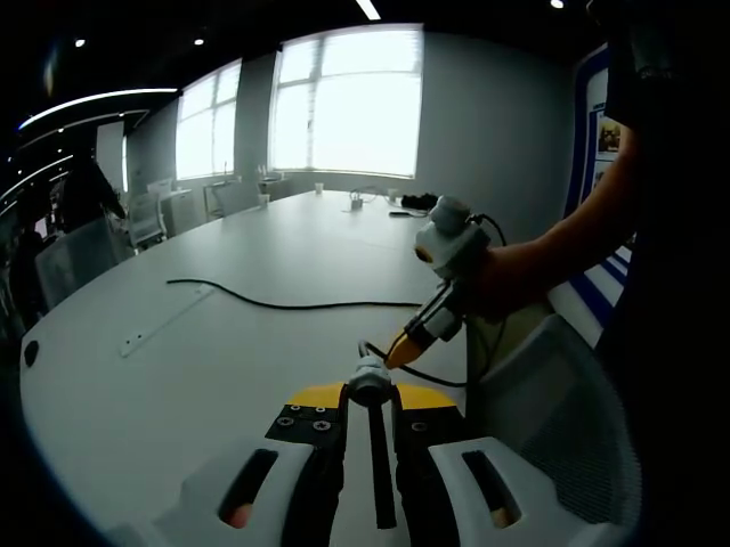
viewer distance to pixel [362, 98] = 2.1m
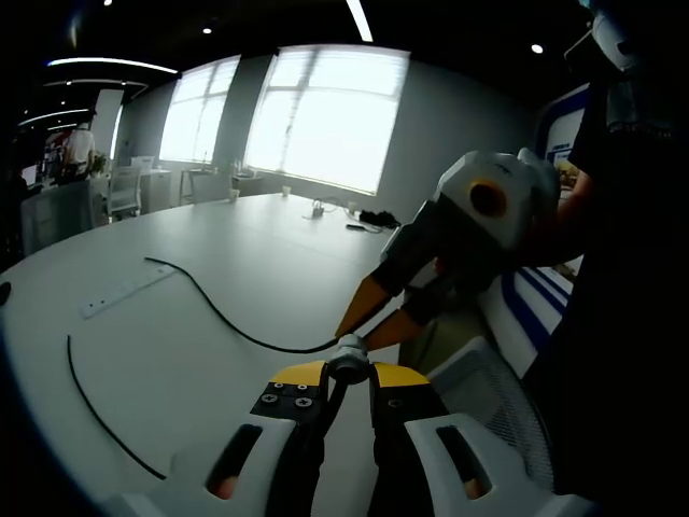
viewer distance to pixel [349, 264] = 0.8m
